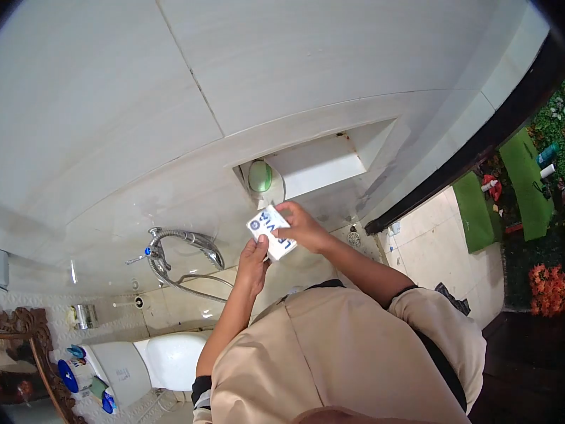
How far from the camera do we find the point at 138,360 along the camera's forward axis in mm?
846

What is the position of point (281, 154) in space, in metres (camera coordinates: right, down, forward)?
(-0.002, -0.153, 0.570)

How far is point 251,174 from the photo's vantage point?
0.535 meters

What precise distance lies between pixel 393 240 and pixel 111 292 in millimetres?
1968

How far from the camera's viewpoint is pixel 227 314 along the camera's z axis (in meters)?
0.369

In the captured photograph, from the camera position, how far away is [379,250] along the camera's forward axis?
136.4cm

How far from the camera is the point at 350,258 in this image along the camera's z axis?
0.381 metres

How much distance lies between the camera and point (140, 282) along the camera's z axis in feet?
4.527

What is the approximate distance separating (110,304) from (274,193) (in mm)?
1471

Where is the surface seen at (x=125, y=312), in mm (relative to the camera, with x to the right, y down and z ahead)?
(-1216, 777, 1225)

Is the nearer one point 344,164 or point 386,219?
point 344,164

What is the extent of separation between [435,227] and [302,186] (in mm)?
1347

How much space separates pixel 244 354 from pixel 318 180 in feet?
1.418

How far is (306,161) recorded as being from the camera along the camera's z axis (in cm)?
56.7

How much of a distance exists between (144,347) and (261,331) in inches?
45.46

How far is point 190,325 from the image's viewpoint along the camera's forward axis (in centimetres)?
136.7

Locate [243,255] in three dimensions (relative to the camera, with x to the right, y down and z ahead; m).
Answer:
(-0.075, 0.086, 0.415)

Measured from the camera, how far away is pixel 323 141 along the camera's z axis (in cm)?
56.6

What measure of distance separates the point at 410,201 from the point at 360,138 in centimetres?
45.1
